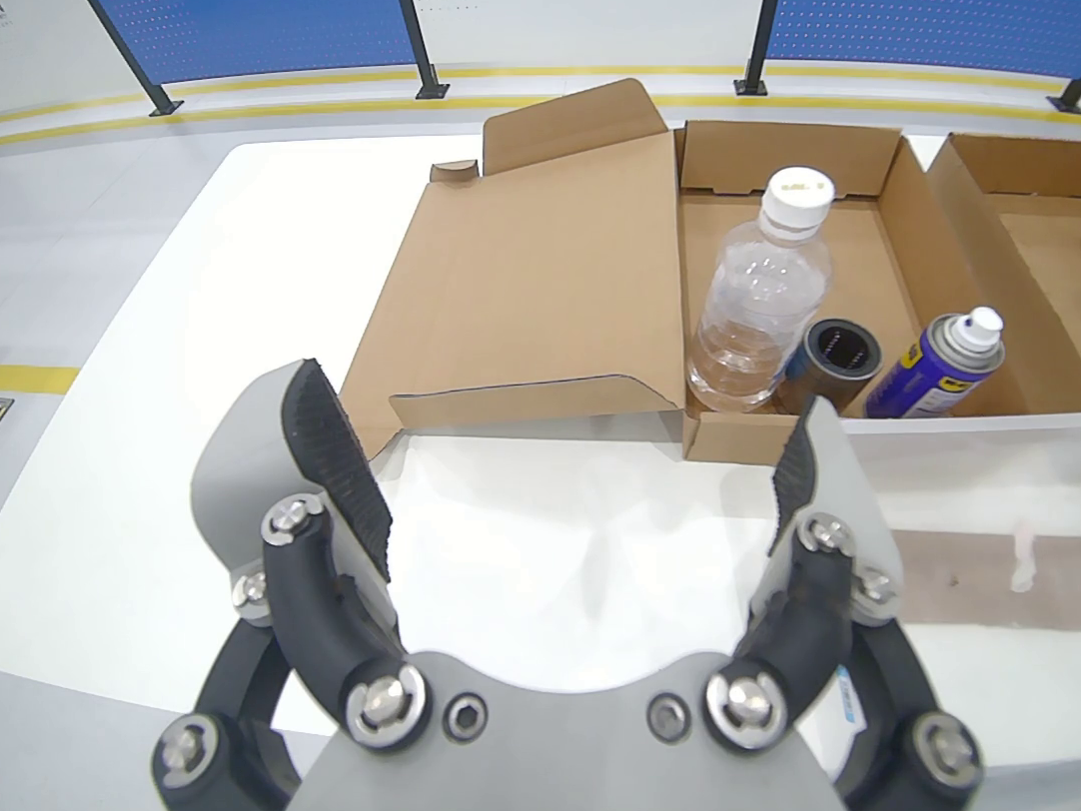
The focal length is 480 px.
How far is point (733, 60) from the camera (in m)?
2.07
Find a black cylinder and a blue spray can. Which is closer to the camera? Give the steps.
Black cylinder: pixel (840, 353), depth ≈ 32.2 cm
Blue spray can: pixel (936, 369), depth ≈ 28.3 cm
Compare the depths: 28.3 < 32.2
Closer: blue spray can
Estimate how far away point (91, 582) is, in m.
0.32
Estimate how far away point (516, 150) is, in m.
0.49
